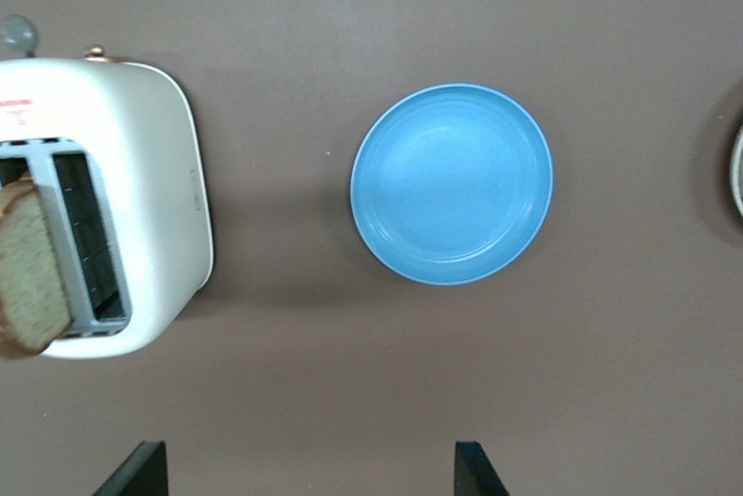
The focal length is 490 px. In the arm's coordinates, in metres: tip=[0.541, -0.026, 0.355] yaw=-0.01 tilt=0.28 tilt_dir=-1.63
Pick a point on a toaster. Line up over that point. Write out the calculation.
Toaster: pixel (102, 131)
Where the gripper would land: (336, 201)
Gap right in the image ≈ -0.152 m
Gap up in the image ≈ 0.088 m
Image right, in the arm's axes = (cos(yaw), sin(yaw)) = (cos(-0.01), sin(-0.01)) = (1.000, -0.010)
Image up, in the arm's axes = (-sin(yaw), cos(yaw)) = (0.010, 1.000)
Move = gap right · image right + gap up · image up = -0.152 · (1.000, -0.010) + 0.088 · (0.010, 1.000) = (-0.151, 0.090) m
Target = tip + move = (0.541, -0.026) + (-0.151, 0.090) = (0.390, 0.064) m
Distance to move = √((-0.151)² + 0.090²) = 0.176 m
Lined up already (within 0.02 m)? 0.176 ≥ 0.02, so no
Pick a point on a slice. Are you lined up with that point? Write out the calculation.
Slice: pixel (4, 264)
Where the gripper would land: (336, 201)
Gap right in the image ≈ -0.201 m
Gap up in the image ≈ 0.015 m (measured parallel to the ground, though from here the point appears below the landing spot)
Image right, in the arm's axes = (cos(yaw), sin(yaw)) = (cos(-0.01), sin(-0.01)) = (1.000, -0.010)
Image up, in the arm's axes = (-sin(yaw), cos(yaw)) = (0.010, 1.000)
Move = gap right · image right + gap up · image up = -0.201 · (1.000, -0.010) + 0.015 · (0.010, 1.000) = (-0.201, 0.017) m
Target = tip + move = (0.541, -0.026) + (-0.201, 0.017) = (0.340, -0.009) m
Distance to move = √((-0.201)² + 0.017²) = 0.202 m
Lined up (within 0.02 m)? 0.202 ≥ 0.02, so no
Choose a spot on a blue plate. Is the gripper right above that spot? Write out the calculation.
Blue plate: pixel (453, 176)
Where the gripper would land: (336, 201)
Gap right in the image ≈ 0.119 m
Gap up in the image ≈ 0.023 m
Image right, in the arm's axes = (cos(yaw), sin(yaw)) = (cos(-0.01), sin(-0.01)) = (1.000, -0.010)
Image up, in the arm's axes = (-sin(yaw), cos(yaw)) = (0.010, 1.000)
Move = gap right · image right + gap up · image up = 0.119 · (1.000, -0.010) + 0.023 · (0.010, 1.000) = (0.119, 0.022) m
Target = tip + move = (0.541, -0.026) + (0.119, 0.022) = (0.660, -0.004) m
Distance to move = √(0.119² + 0.022²) = 0.121 m
Lined up (within 0.02 m)? 0.121 ≥ 0.02, so no
